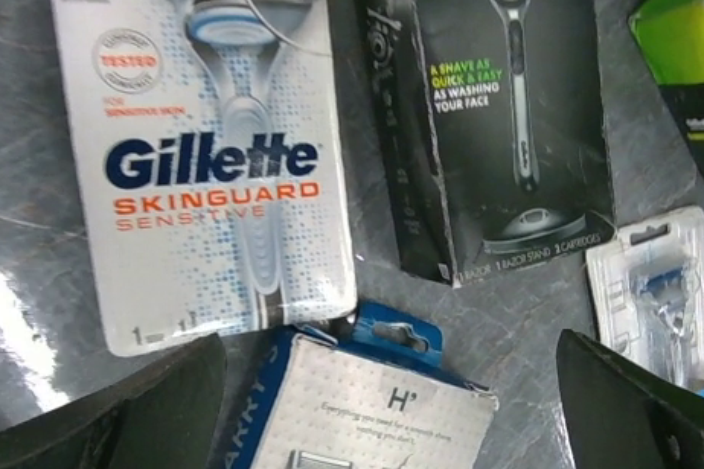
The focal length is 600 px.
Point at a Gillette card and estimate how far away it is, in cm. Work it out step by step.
Pixel: (204, 131)
Endpoints: (71, 132), (335, 92)
Size in pixels = sqrt((335 - 71)^2 + (132 - 92)^2) = 267 px
Real size ≈ 10.5 cm
Distance from the camera = focal length * real size / size in pixels = 600 * 10.5 / 267 = 23.6 cm
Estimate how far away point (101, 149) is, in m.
0.223
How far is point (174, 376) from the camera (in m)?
0.114
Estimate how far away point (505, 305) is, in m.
0.338
